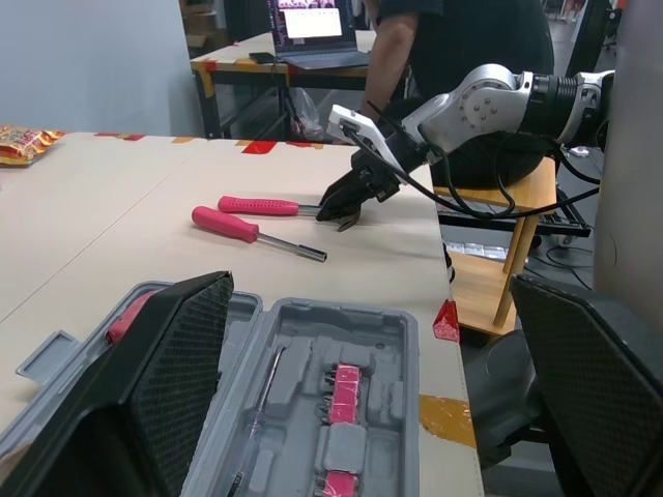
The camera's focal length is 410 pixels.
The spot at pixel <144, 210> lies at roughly 53.0 cm from the camera.
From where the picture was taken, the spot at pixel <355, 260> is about 42.9 cm away.
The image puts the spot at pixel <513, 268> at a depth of 123.1 cm.
